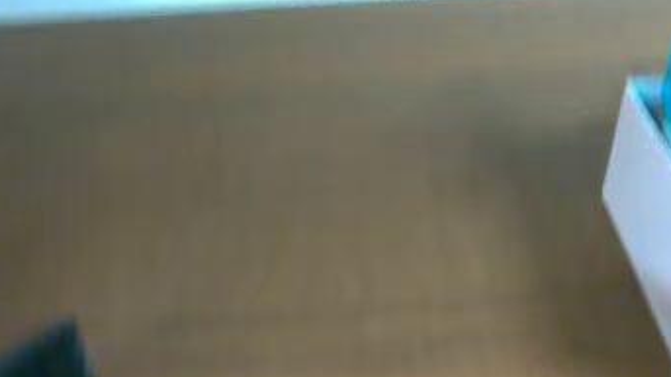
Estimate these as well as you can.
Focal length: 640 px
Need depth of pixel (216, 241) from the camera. 0.426 meters.
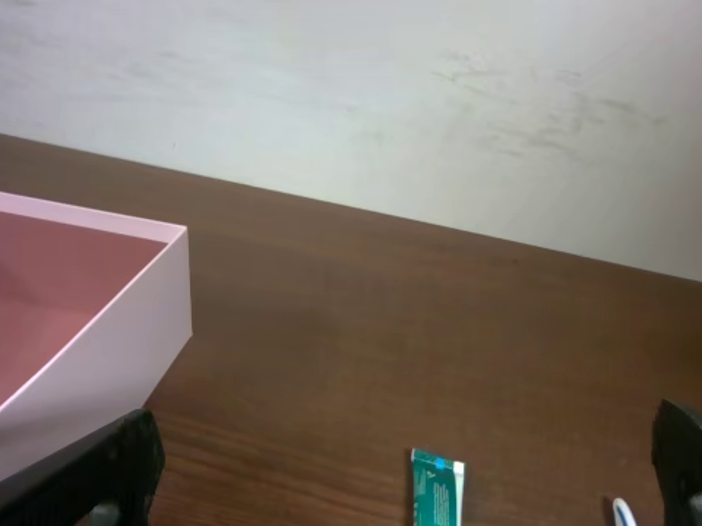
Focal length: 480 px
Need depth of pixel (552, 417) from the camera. 0.344 meters.
